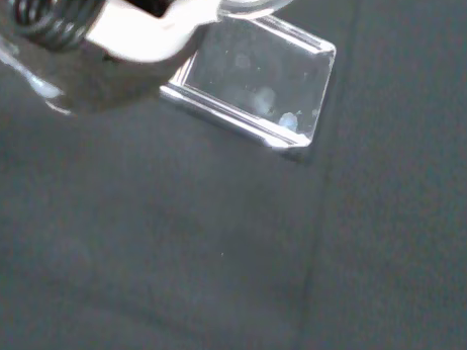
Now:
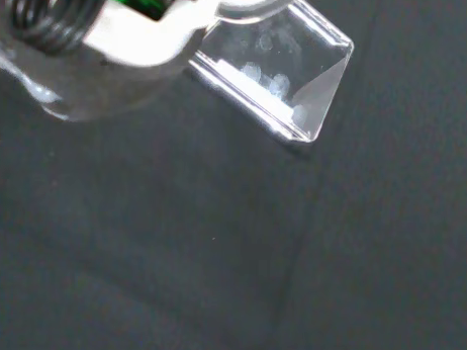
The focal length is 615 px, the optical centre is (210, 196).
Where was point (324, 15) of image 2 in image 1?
[301, 27]
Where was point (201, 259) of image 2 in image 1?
[210, 275]
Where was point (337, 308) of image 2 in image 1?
[366, 305]
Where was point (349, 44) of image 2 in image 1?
[331, 48]
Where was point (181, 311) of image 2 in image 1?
[197, 329]
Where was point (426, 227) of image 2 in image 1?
[450, 210]
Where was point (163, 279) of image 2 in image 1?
[173, 301]
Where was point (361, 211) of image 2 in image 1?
[374, 205]
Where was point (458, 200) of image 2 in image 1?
out of view
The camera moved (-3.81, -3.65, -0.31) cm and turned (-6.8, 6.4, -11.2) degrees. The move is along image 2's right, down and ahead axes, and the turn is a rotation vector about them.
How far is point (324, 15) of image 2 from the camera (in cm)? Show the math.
Match in image 1: (301, 27)
Lens distortion: small
Without the rotation = (301, 27) rotated by (6.8, -6.4, 11.2) degrees = (273, -36)
Parallax in x = 273 − 324 = -51 px
Pixels from centre = 273 − 210 = 63 px
Depth = (focal length × move right − pixels from centre × move ahead) ÷ parallax = (615 × (-3.81) − 63 × (-0.31)) ÷ (-51) = (-2343.15 − (-19.53)) ÷ (-51) = -2323.62 ÷ (-51) = 45.6 cm
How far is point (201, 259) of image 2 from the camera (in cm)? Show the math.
Match in image 1: (210, 275)
Lens distortion: small
Without the rotation = (210, 275) rotated by (6.8, -6.4, 11.2) degrees = (133, 194)
Parallax in x = 133 − 201 = -68 px
Pixels from centre = 133 − 210 = -77 px
Depth = (focal length × move right − pixels from centre × move ahead) ÷ parallax = (615 × (-3.81) − (-77) × (-0.31)) ÷ (-68) = (-2343.15 − 23.87) ÷ (-68) = -2367.02 ÷ (-68) = 34.8 cm
